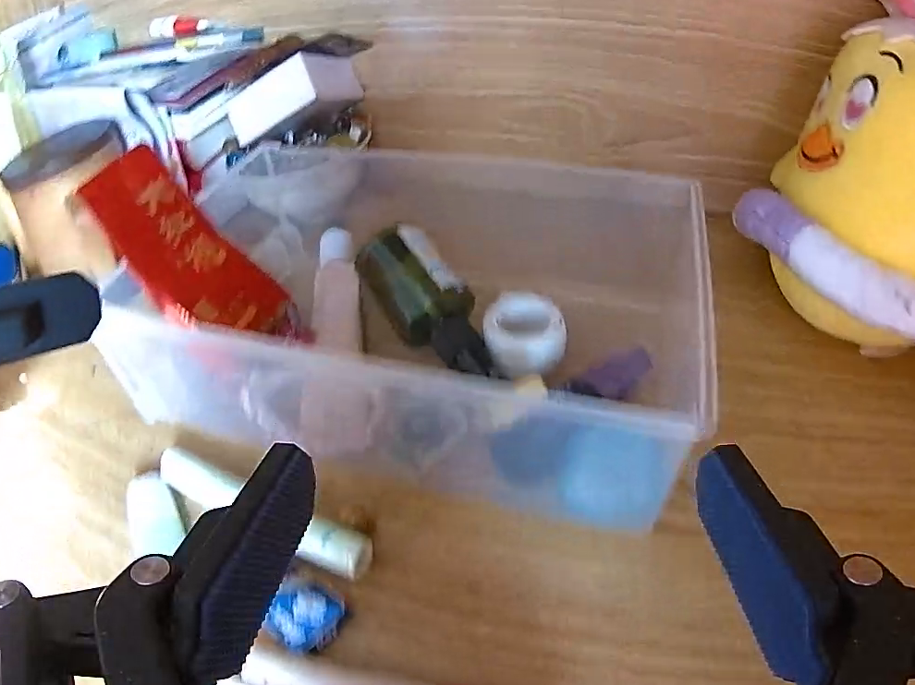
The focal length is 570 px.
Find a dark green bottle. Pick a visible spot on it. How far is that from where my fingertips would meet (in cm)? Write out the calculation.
Where the fingertips would meet: at (507, 463), depth ≈ 12.9 cm
Dark green bottle: at (428, 304), depth ≈ 25.6 cm
Ahead = object depth - fingertip depth = 25.6 - 12.9 = 12.7 cm
Right of the fingertips ≈ -3.5 cm
Down from the fingertips ≈ -3.8 cm
Distance = sqrt(ahead^2 + right^2 + down^2) = sqrt(12.7^2 + (-3.5)^2 + (-3.8)^2) = 13.7 cm
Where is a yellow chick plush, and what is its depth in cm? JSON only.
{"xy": [884, 221], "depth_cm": 20.7}
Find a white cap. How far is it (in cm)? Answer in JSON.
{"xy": [335, 246], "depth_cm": 32.3}
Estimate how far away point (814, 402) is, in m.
0.25
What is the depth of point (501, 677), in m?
0.16
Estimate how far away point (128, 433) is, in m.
0.24
